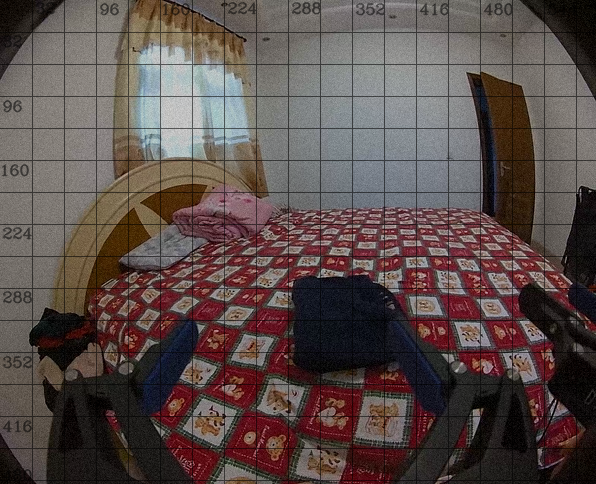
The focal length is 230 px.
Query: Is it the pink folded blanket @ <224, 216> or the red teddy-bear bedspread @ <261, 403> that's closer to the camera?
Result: the red teddy-bear bedspread
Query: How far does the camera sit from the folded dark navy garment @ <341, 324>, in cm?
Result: approximately 39.3 cm
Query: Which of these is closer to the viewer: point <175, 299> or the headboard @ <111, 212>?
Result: point <175, 299>
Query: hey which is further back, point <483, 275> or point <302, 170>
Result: point <302, 170>
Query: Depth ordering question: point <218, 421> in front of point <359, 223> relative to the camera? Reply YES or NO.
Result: YES
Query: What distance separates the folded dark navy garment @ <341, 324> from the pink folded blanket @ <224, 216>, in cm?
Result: approximately 96.3 cm
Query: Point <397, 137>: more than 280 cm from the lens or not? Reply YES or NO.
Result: NO
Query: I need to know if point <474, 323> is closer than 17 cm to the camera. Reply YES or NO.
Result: NO
